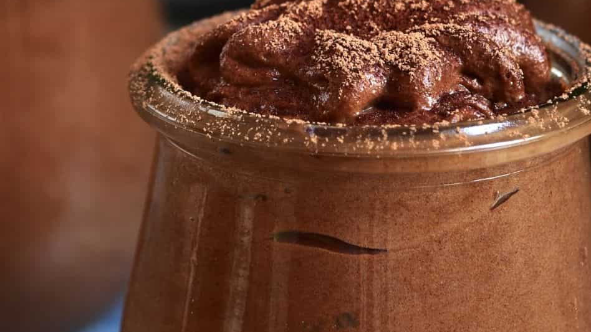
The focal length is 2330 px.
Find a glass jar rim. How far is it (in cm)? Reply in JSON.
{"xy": [378, 139], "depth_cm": 30.4}
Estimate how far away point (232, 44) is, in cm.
32.1
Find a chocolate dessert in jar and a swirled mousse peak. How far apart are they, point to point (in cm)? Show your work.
Chocolate dessert in jar: pixel (371, 313), depth ≈ 31.2 cm
Swirled mousse peak: pixel (374, 53), depth ≈ 31.4 cm
Offset across the image ≈ 3.5 cm
Depth offset = 31.4 - 31.2 = 0.2 cm
Total distance = √(offset across the image² + depth offset²) = √(3.5² + 0.2²) = 3.5 cm
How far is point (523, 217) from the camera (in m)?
0.318
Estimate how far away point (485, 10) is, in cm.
33.1
